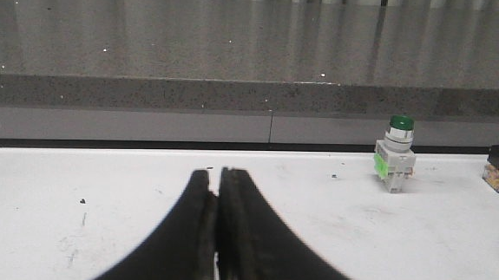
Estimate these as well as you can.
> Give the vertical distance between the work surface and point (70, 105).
55 mm.
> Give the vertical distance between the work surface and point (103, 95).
71 mm.
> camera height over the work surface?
260 mm.
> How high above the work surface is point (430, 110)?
64 mm.
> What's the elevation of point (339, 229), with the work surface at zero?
0 mm.
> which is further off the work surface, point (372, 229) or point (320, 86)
Point (320, 86).
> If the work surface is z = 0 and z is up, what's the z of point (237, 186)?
201 mm.
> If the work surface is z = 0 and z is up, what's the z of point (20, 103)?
57 mm.
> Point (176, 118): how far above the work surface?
39 mm.
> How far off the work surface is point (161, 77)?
94 mm.
